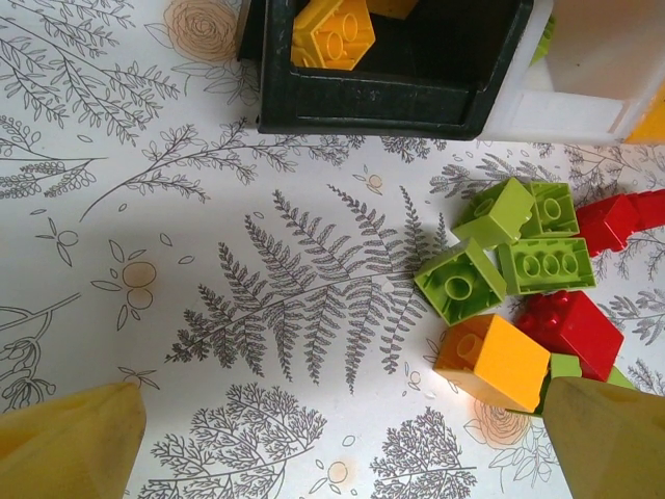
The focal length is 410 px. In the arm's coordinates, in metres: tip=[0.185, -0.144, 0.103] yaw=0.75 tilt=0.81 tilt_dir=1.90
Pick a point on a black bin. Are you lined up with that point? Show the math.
Black bin: pixel (428, 80)
Going straight down, the gripper lands at: (260, 382)
Gap right in the picture ≈ 0.065 m
Gap up in the picture ≈ 0.135 m
Picture right, in the arm's axes = (cos(yaw), sin(yaw)) = (cos(0.75), sin(0.75)) = (0.732, 0.682)
Picture up, in the arm's axes = (-sin(yaw), cos(yaw)) = (-0.682, 0.732)
Move = gap right × picture right + gap up × picture up = 0.065 × (0.732, 0.682) + 0.135 × (-0.682, 0.732) = (-0.044, 0.143) m
Goal = tip + move = (0.185, -0.144) + (-0.044, 0.143) = (0.141, -0.001) m
Distance to move = √((-0.044)² + 0.143²) = 0.150 m
Lined up (within 0.02 m)? 0.150 ≥ 0.02, so no
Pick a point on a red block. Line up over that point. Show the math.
Red block: pixel (564, 321)
Going straight down, the gripper lands at: (260, 382)
Gap right in the picture ≈ 0.150 m
Gap up in the picture ≈ 0.026 m
Picture right, in the arm's axes = (cos(yaw), sin(yaw)) = (cos(0.75), sin(0.75)) = (0.732, 0.682)
Picture up, in the arm's axes = (-sin(yaw), cos(yaw)) = (-0.682, 0.732)
Move = gap right × picture right + gap up × picture up = 0.150 × (0.732, 0.682) + 0.026 × (-0.682, 0.732) = (0.092, 0.121) m
Goal = tip + move = (0.185, -0.144) + (0.092, 0.121) = (0.277, -0.023) m
Distance to move = √(0.092² + 0.121²) = 0.152 m
Lined up before moving (within 0.02 m)? 0.152 ≥ 0.02, so no
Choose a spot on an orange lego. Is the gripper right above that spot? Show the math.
Orange lego: pixel (488, 358)
Going straight down, the gripper lands at: (260, 382)
Gap right in the picture ≈ 0.097 m
Gap up in the picture ≈ 0.009 m
Picture right, in the arm's axes = (cos(yaw), sin(yaw)) = (cos(0.75), sin(0.75)) = (0.732, 0.682)
Picture up, in the arm's axes = (-sin(yaw), cos(yaw)) = (-0.682, 0.732)
Move = gap right × picture right + gap up × picture up = 0.097 × (0.732, 0.682) + 0.009 × (-0.682, 0.732) = (0.065, 0.073) m
Goal = tip + move = (0.185, -0.144) + (0.065, 0.073) = (0.250, -0.071) m
Distance to move = √(0.065² + 0.073²) = 0.098 m
Lined up (within 0.02 m)? 0.098 ≥ 0.02, so no
